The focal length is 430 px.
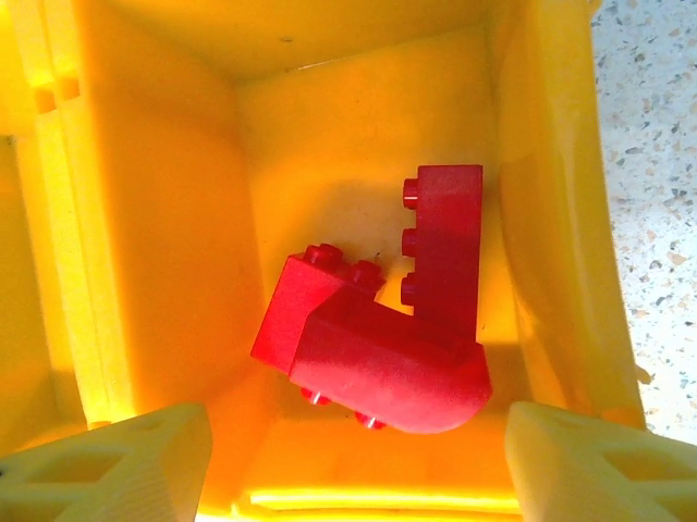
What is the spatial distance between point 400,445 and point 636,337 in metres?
0.091

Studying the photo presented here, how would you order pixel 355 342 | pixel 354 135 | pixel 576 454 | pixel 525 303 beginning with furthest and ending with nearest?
1. pixel 354 135
2. pixel 525 303
3. pixel 355 342
4. pixel 576 454

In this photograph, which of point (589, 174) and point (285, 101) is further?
point (285, 101)

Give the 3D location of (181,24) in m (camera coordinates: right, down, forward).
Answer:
(-0.049, -0.070, 0.123)

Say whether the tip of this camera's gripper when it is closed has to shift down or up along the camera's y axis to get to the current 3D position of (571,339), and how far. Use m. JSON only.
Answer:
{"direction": "up", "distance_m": 0.020}

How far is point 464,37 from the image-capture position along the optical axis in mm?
150

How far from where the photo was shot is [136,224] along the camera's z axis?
0.370 feet

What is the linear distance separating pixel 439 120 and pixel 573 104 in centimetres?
8.1

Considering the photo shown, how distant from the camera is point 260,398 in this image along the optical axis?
166 mm

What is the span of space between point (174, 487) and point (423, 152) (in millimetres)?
130

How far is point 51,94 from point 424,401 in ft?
0.395

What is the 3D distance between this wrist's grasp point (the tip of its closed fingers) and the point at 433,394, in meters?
0.020

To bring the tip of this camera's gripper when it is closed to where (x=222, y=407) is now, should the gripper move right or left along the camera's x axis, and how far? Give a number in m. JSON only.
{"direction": "left", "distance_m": 0.043}

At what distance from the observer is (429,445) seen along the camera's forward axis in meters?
0.146

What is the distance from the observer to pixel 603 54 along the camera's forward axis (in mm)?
143

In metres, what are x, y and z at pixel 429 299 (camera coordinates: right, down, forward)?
(0.024, 0.010, 0.129)

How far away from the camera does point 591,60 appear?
0.078 meters

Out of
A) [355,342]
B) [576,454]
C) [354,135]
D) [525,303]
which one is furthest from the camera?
[354,135]

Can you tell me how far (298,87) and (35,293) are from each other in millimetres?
159

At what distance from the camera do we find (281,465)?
0.148 metres

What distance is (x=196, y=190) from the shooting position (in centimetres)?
14.0

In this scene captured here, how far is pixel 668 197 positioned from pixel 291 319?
13.3cm

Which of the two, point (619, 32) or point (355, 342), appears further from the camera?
point (619, 32)

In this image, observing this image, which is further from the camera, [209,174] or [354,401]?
[209,174]

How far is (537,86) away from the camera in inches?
3.25

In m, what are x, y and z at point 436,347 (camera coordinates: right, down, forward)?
(0.021, 0.020, 0.106)

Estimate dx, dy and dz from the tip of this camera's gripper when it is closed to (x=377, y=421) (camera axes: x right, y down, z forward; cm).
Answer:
(0.6, 0.6, 1.7)
